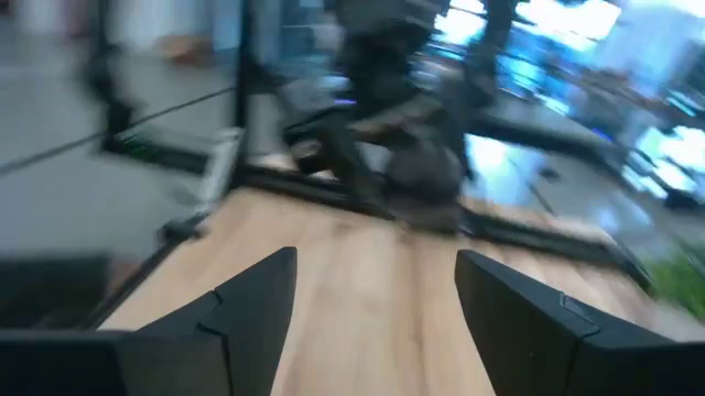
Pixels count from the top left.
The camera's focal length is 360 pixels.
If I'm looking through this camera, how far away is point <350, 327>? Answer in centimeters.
41.8 cm.
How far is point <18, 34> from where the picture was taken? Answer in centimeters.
339.9 cm.
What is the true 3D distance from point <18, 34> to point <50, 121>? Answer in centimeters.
168.2 cm.
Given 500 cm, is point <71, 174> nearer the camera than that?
Yes.
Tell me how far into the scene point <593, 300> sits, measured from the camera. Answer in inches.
21.7 in.
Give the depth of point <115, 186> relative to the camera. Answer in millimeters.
1969 mm.
